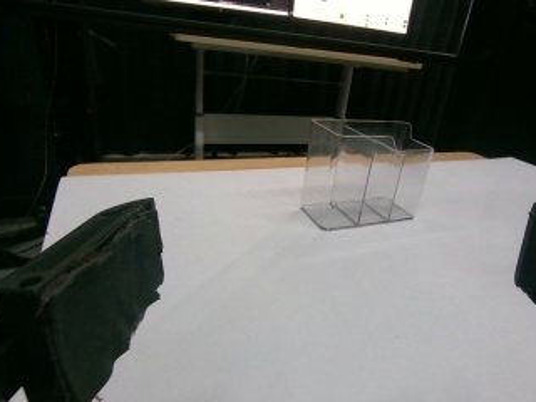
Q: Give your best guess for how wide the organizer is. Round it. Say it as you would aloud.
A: Five inches
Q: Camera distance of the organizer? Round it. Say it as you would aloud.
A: Fourteen inches
